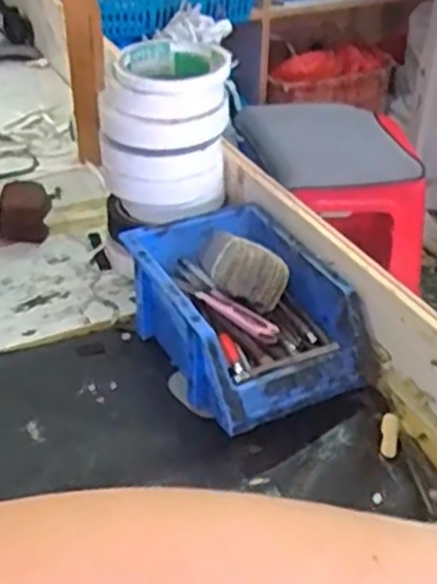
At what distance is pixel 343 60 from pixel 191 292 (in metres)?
2.031

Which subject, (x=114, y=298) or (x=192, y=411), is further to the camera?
(x=114, y=298)

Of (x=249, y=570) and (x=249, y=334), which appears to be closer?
(x=249, y=570)

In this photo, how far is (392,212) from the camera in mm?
1681

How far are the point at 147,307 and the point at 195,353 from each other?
0.341 ft

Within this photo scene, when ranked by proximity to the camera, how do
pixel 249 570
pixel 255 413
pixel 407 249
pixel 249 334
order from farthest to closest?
pixel 407 249, pixel 249 334, pixel 255 413, pixel 249 570

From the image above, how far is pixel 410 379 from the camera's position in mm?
527

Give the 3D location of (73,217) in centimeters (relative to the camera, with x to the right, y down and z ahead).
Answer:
(-14.4, -7.4, 78.9)

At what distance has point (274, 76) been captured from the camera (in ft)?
7.976

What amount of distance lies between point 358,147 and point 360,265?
1334 millimetres

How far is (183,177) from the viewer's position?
0.651m

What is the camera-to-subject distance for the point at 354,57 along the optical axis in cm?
246.7

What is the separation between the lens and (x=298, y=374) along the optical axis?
529 millimetres

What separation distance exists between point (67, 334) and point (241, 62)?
1692 millimetres

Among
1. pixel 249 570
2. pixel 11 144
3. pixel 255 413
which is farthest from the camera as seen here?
pixel 11 144

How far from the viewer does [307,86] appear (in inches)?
94.54

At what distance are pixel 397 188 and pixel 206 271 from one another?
115.7 centimetres

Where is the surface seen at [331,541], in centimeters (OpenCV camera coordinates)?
(3.6, 8.0, 24.7)

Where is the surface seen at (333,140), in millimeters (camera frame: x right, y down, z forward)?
(270, -353, 1823)

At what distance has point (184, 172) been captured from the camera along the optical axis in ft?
2.127

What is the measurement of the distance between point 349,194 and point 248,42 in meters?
0.756

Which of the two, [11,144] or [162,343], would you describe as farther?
[11,144]

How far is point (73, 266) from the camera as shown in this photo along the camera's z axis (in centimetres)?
70.7
